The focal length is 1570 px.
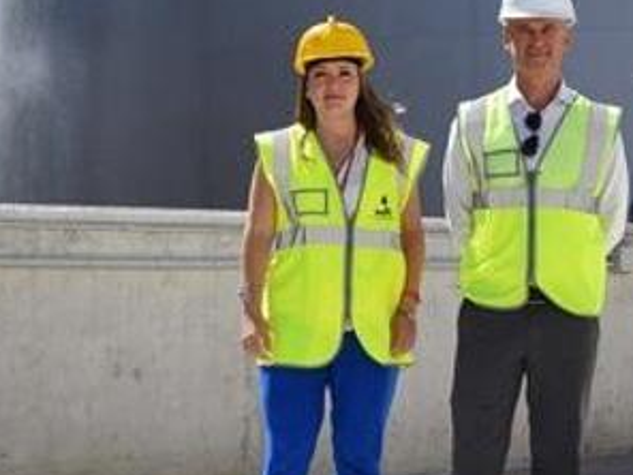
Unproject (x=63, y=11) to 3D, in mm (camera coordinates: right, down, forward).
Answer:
(-3360, -3023, 21360)

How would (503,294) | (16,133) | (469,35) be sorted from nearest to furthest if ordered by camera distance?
1. (503,294)
2. (469,35)
3. (16,133)

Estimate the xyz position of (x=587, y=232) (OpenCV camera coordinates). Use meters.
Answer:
(0.85, -0.01, 4.90)

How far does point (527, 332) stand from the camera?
4.88m

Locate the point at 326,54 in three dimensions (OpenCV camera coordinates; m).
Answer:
(0.03, -0.58, 5.01)

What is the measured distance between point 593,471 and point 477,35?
8675mm

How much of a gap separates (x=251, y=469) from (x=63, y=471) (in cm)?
105

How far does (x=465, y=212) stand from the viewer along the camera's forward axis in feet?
16.6

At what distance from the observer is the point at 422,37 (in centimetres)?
1700

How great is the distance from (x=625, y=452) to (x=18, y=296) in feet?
13.7

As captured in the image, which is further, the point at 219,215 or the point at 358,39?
the point at 219,215

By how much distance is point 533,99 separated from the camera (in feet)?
16.4

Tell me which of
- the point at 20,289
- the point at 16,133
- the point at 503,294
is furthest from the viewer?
the point at 16,133

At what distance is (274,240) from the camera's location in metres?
5.08

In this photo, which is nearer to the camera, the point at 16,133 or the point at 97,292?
the point at 97,292

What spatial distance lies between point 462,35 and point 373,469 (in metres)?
12.3

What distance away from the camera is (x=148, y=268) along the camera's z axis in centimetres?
766

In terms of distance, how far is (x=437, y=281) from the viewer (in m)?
8.78

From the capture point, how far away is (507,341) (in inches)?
193

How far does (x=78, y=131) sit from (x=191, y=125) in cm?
256

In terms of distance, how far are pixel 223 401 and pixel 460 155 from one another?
3171 millimetres

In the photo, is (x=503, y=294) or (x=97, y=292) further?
(x=97, y=292)

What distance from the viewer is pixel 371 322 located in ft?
16.2
